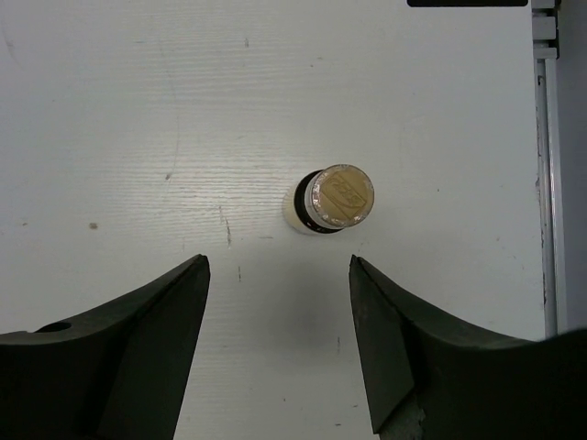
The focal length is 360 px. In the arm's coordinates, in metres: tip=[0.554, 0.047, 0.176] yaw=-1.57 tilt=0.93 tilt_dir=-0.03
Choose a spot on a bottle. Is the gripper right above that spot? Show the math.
Bottle: at (333, 199)
Spot straight below the gripper: (279, 252)
Error right in the image ≈ 0.023 m
Error up in the image ≈ 0.028 m
Image right, in the arm's axes = (cos(yaw), sin(yaw)) = (cos(-1.57), sin(-1.57)) = (0.001, -1.000)
Image up, in the arm's axes = (-sin(yaw), cos(yaw)) = (1.000, 0.001)
Move = error right * image right + error up * image up = 0.023 * (0.001, -1.000) + 0.028 * (1.000, 0.001) = (0.028, -0.023) m
New position = tip + move = (0.554, 0.047) + (0.028, -0.023) = (0.582, 0.024) m
Distance to move = sqrt(0.028^2 + (-0.023)^2) = 0.036 m
Lined up (within 0.02 m)? 0.036 >= 0.02, so no
